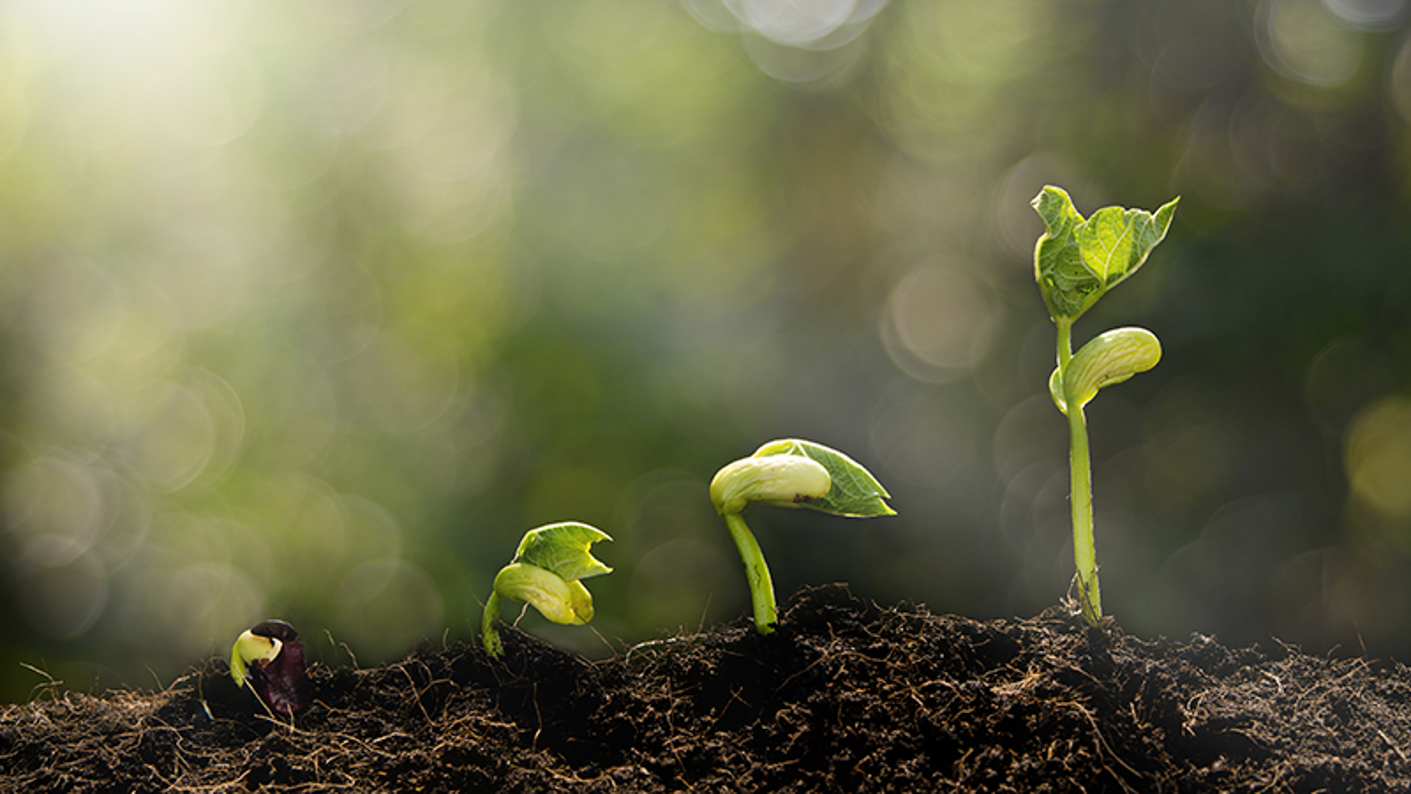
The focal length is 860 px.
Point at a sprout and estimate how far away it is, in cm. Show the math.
Position in the image: (1104, 357)
Edges: (1083, 618), (1094, 212)
Size in pixels = sqrt((1094 - 1083)^2 + (618 - 212)^2) = 406 px
Physical size ≈ 6.5 cm
Distance = focal length * physical size / size in pixels = 860 * 6.5 / 406 = 13.8 cm
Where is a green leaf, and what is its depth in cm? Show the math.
Position in the image: (843, 480)
Edges: (771, 441), (895, 514)
Size in pixels = sqrt((895 - 771)^2 + (514 - 441)^2) = 144 px
Physical size ≈ 2.4 cm
Distance = focal length * physical size / size in pixels = 860 * 2.4 / 144 = 14.3 cm
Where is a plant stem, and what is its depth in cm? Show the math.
Position in the image: (1080, 489)
Edges: (1066, 320), (1094, 623)
Size in pixels = sqrt((1094 - 1066)^2 + (623 - 320)^2) = 304 px
Physical size ≈ 5.1 cm
Distance = focal length * physical size / size in pixels = 860 * 5.1 / 304 = 14.4 cm
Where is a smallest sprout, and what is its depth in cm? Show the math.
Position in the image: (547, 577)
Edges: (482, 641), (600, 530)
Size in pixels = sqrt((600 - 482)^2 + (641 - 530)^2) = 162 px
Physical size ≈ 2.8 cm
Distance = focal length * physical size / size in pixels = 860 * 2.8 / 162 = 14.9 cm
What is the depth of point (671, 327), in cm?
19.7
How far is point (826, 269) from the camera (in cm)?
19.5
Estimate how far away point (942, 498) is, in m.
0.195
